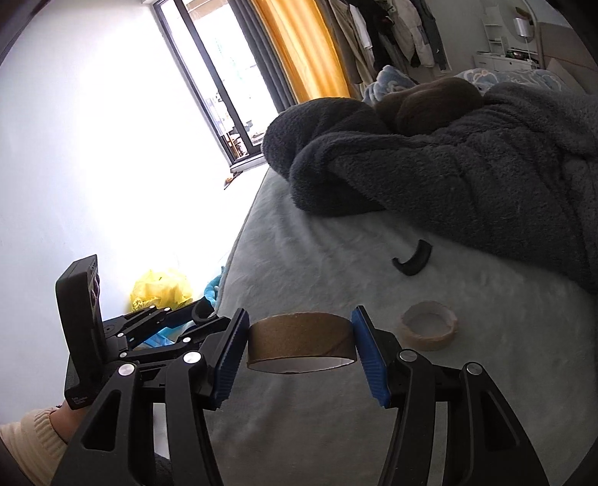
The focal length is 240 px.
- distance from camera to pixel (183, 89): 167.9cm
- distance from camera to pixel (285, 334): 9.6cm
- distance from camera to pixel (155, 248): 119.7cm
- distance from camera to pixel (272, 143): 40.9cm
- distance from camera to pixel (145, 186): 119.6cm
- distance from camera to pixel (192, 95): 179.7cm
